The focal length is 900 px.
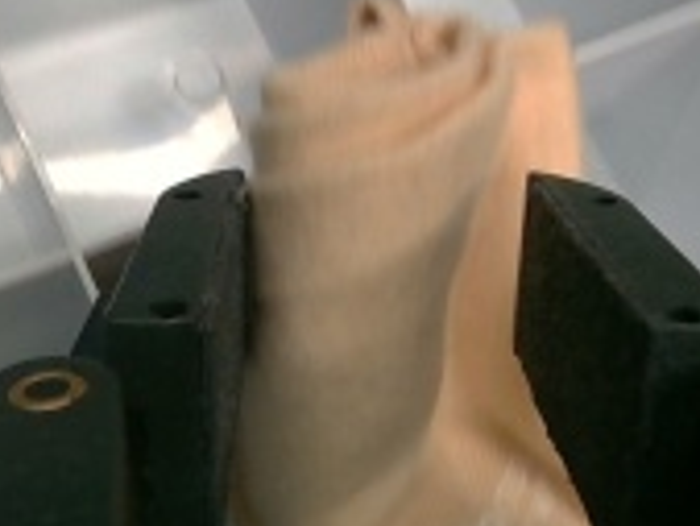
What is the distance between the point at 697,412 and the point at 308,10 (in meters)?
0.116

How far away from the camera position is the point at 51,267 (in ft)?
0.365

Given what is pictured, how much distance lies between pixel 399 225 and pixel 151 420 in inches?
1.51

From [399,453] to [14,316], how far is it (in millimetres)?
57

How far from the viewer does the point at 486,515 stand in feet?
0.406

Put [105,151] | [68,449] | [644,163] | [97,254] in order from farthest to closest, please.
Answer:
[644,163]
[105,151]
[97,254]
[68,449]

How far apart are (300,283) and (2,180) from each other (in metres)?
0.092

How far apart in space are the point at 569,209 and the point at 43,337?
92 mm

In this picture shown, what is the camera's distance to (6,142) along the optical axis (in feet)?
0.465

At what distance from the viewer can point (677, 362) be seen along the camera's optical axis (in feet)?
0.235

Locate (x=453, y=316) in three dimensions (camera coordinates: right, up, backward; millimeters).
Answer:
(13, -7, -114)

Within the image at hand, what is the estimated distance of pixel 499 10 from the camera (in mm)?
210

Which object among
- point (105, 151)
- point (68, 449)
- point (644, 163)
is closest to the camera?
point (68, 449)

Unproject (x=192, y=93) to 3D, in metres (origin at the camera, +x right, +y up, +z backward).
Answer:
(-0.033, 0.035, -0.182)

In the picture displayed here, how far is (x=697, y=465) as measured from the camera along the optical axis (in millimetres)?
75

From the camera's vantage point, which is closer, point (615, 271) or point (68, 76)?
point (615, 271)

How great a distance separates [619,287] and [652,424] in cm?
1.1

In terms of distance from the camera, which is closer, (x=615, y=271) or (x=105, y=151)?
(x=615, y=271)

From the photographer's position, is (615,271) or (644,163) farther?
(644,163)

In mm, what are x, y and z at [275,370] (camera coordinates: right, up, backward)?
(-8, -12, -100)

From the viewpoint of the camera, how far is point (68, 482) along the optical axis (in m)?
0.057

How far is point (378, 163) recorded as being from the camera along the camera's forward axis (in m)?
0.098

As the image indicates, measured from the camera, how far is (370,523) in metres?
0.122
